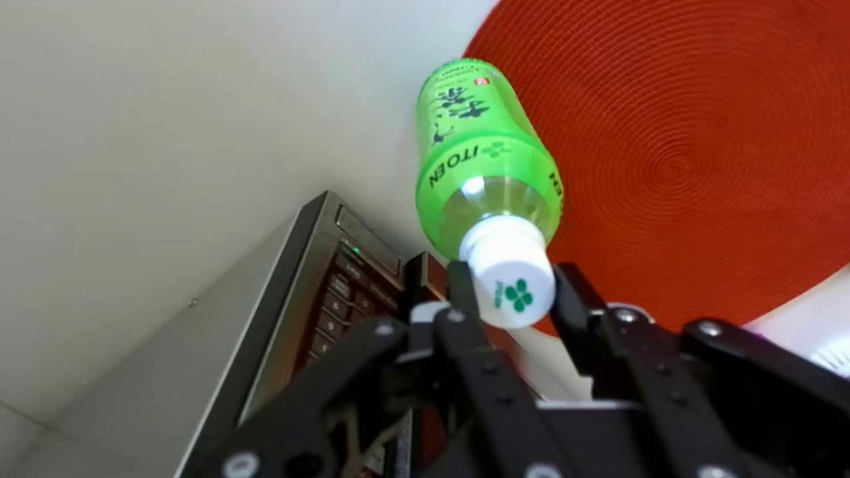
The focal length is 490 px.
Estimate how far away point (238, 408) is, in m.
0.20
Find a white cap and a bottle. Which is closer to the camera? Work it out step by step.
White cap: pixel (503, 244), depth ≈ 16.4 cm
Bottle: pixel (488, 184), depth ≈ 18.5 cm
Depths: 16.4 < 18.5
Answer: white cap
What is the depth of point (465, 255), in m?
0.18
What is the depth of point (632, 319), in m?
0.13
